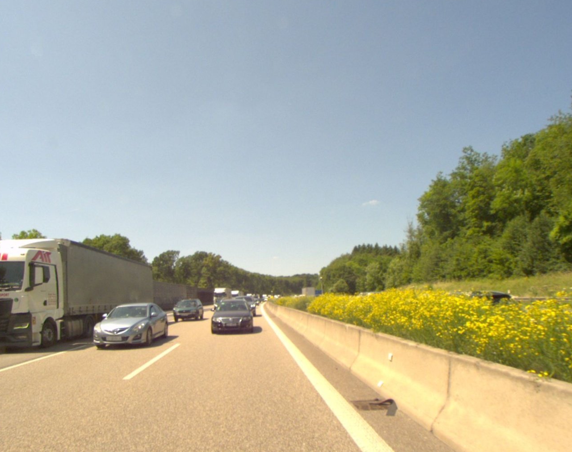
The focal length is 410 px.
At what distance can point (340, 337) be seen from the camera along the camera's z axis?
9018 mm

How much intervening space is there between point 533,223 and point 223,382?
44.8 metres

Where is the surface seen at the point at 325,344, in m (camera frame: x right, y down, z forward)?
(1.01, 3.17, 10.60)

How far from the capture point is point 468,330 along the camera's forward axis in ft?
15.9

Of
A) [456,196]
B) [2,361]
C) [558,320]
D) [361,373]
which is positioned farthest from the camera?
[456,196]

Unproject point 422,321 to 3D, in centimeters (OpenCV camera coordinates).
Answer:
(177, 128, 540)

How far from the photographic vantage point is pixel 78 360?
10.6 m

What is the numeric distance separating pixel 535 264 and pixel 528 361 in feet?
153

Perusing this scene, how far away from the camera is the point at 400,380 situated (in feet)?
18.1

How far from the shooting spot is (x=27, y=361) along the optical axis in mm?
10605

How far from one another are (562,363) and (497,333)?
3.66 feet

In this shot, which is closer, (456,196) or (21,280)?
(21,280)

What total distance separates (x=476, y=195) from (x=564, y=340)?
6029 cm

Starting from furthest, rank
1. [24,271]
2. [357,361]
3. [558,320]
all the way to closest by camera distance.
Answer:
[24,271]
[357,361]
[558,320]

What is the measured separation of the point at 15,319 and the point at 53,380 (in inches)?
209

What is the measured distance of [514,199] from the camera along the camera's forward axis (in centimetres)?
5669

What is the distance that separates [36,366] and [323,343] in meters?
7.75

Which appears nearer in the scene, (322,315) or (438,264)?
(322,315)

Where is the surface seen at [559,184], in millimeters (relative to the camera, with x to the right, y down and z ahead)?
(30303, -4030, 50440)

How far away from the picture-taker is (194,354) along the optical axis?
440 inches

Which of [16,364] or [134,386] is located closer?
[134,386]

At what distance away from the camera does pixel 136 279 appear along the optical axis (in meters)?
23.9

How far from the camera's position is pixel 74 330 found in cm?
1521
